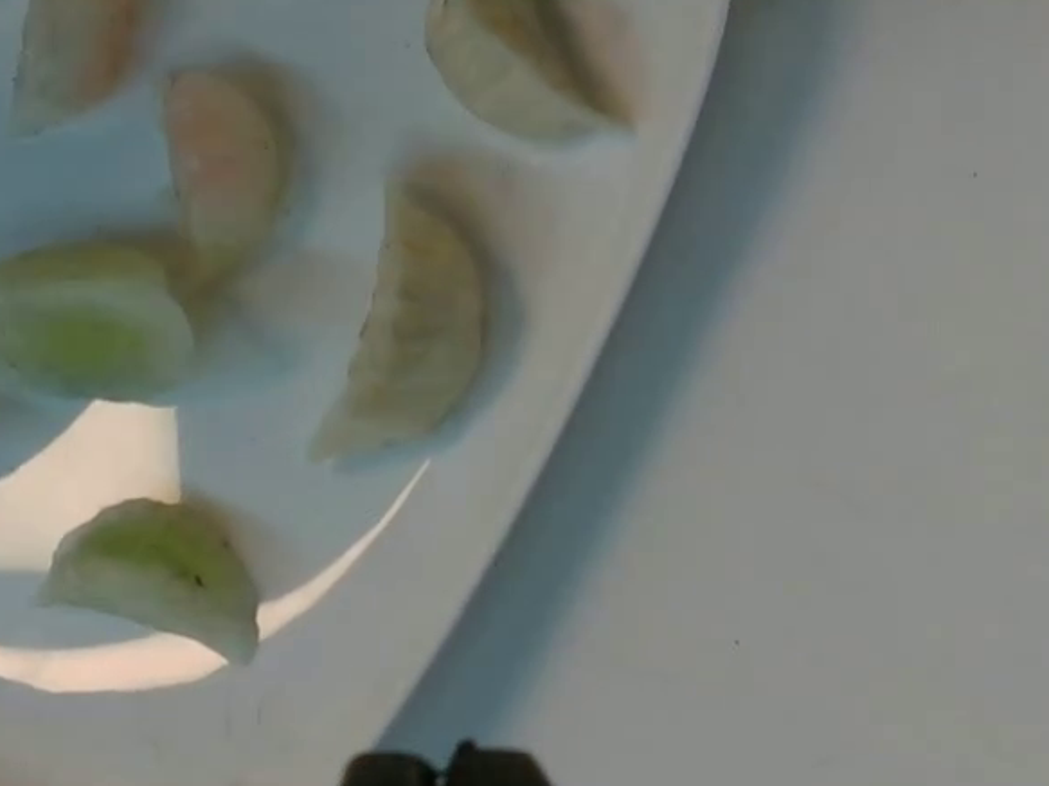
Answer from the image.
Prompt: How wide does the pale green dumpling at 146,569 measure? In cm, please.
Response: 2.6

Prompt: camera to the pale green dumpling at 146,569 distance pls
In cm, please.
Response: 32.0

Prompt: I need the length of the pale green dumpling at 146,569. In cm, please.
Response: 4.2

